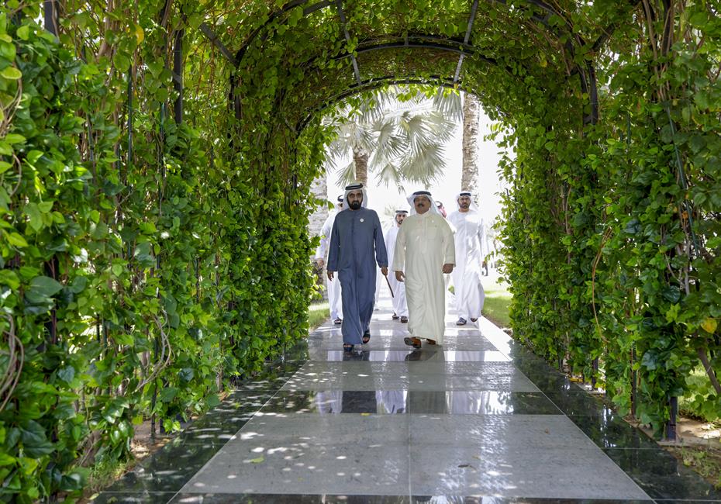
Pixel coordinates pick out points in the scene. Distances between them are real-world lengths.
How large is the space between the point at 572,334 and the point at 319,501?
3.41 metres

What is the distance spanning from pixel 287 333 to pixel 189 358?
3.28m

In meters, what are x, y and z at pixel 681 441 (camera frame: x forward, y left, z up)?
(3.88, -1.93, -1.14)

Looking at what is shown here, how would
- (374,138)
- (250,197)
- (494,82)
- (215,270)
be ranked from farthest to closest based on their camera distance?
(374,138), (494,82), (250,197), (215,270)

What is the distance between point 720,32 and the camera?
3.13m

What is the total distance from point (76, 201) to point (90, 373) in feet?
2.73

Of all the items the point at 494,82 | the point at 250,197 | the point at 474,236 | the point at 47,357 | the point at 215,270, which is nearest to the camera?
the point at 47,357

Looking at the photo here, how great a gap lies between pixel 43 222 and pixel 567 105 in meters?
4.88

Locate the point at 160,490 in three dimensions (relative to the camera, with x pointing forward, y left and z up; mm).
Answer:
(3148, 979, -1164)

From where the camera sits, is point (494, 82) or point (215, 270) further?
point (494, 82)

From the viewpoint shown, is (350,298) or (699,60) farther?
(350,298)

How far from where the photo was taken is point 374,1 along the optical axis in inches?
250

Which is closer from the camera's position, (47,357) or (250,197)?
(47,357)

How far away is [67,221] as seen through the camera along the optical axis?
2.56m

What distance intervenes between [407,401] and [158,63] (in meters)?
2.98

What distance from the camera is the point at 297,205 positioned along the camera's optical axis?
309 inches

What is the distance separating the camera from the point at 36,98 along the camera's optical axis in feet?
7.73

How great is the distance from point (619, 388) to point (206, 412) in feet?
10.1

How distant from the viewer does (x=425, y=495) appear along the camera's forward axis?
3045 mm

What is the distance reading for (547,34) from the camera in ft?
19.6

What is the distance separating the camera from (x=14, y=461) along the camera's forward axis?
225 centimetres

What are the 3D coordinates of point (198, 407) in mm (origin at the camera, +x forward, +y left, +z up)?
(4137, 1042, -997)

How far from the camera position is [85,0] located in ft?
9.86
